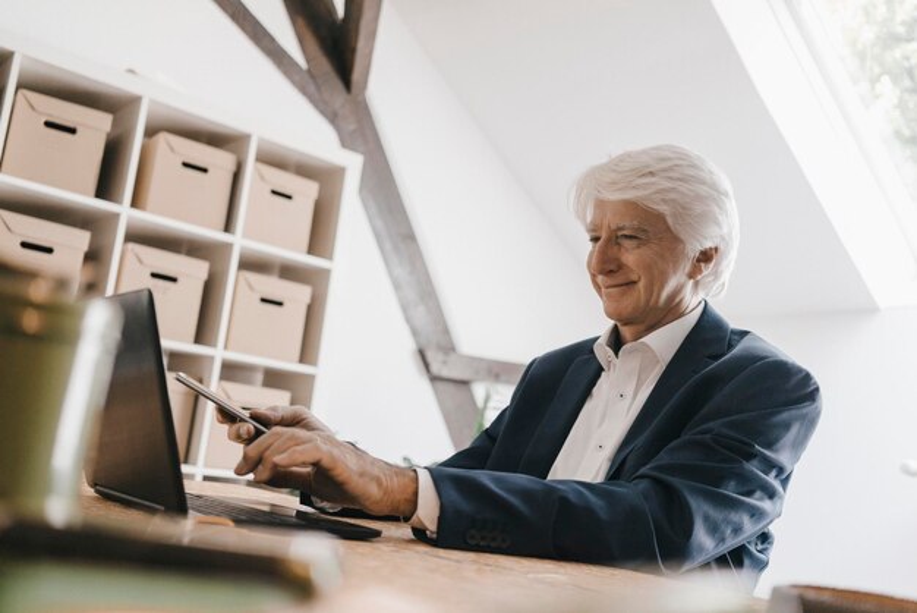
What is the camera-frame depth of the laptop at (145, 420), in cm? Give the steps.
Edges: (117, 294), (356, 540)
Physical span across the view ≈ 34.0 cm
Apparent span = √((356 − 117)² + (540 − 294)²) = 343 px
Focal length ≈ 1000 px
Depth = focal length × physical span ÷ apparent span = 1000 × 34.0 ÷ 343 = 99.1 cm
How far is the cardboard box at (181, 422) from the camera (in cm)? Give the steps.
Edges: (172, 371), (185, 462)
Physical span across the view ≈ 29.6 cm
Apparent span = √((185 − 172)² + (462 − 371)²) = 92 px
Depth = focal length × physical span ÷ apparent span = 1000 × 29.6 ÷ 92 = 321.7 cm
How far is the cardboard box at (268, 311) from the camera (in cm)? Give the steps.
Edges: (276, 276), (261, 356)
Physical span across the view ≈ 27.6 cm
Apparent span = √((276 − 261)² + (356 − 276)²) = 81 px
Depth = focal length × physical span ÷ apparent span = 1000 × 27.6 ÷ 81 = 340.7 cm
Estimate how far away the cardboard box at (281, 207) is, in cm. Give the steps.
Edges: (287, 171), (273, 246)
Physical span across the view ≈ 26.3 cm
Apparent span = √((287 − 273)² + (246 − 171)²) = 76 px
Depth = focal length × physical span ÷ apparent span = 1000 × 26.3 ÷ 76 = 346.1 cm
